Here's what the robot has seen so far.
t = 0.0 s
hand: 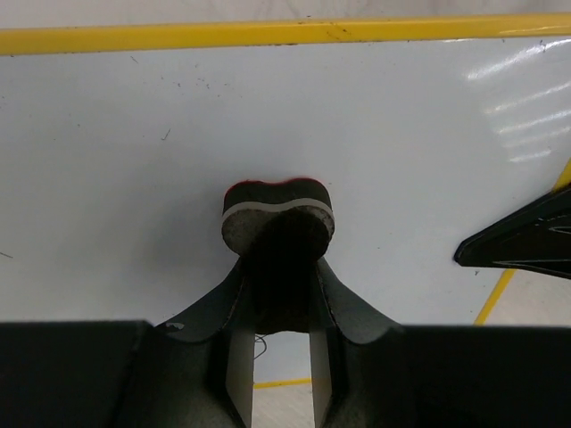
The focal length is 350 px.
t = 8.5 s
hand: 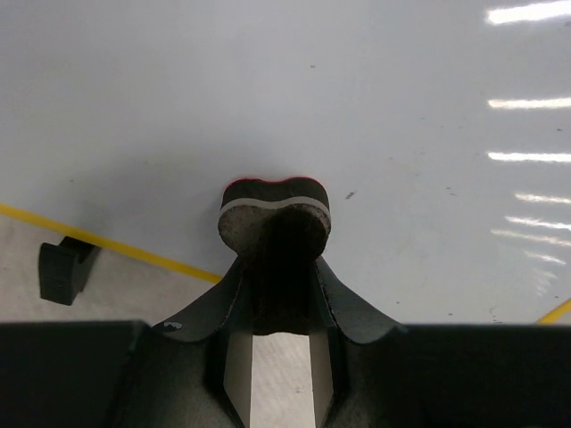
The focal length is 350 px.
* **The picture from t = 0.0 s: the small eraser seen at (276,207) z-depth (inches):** 4.5
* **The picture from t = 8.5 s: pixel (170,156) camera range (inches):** 5.4
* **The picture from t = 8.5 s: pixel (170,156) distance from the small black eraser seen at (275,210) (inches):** 2.1
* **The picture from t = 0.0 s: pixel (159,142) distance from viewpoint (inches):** 4.7
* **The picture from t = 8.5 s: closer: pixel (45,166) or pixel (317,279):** pixel (317,279)
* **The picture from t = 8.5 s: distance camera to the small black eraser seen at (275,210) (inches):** 4.4
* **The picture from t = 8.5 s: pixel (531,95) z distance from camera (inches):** 4.4
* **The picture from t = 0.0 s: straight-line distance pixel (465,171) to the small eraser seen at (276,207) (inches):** 3.2
